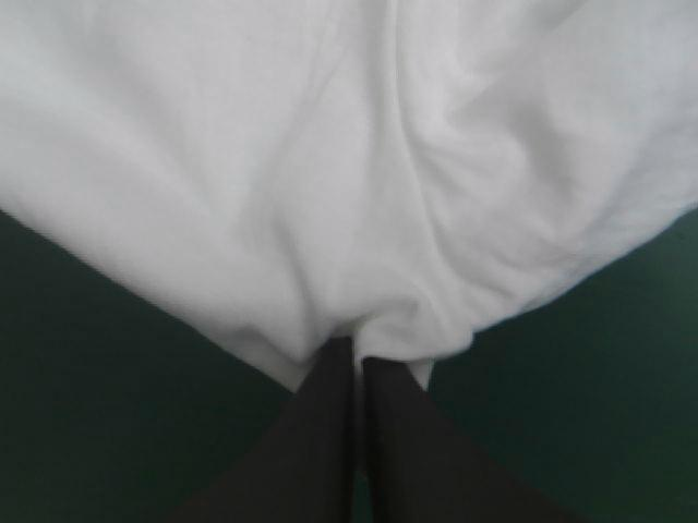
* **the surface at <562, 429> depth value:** 15 cm
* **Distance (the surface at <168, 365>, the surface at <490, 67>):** 13 cm
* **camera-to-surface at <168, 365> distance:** 17 cm
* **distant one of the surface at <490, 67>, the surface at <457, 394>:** the surface at <457, 394>
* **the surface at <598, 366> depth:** 14 cm
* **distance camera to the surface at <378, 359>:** 11 cm
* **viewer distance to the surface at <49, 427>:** 18 cm
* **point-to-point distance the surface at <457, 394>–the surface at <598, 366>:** 4 cm
